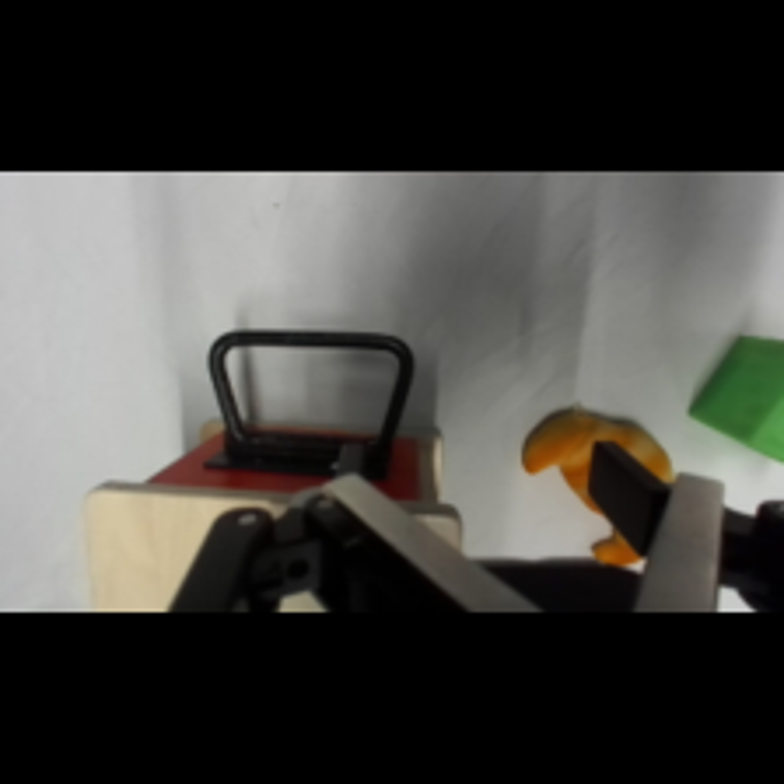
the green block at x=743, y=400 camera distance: 22.8 centimetres
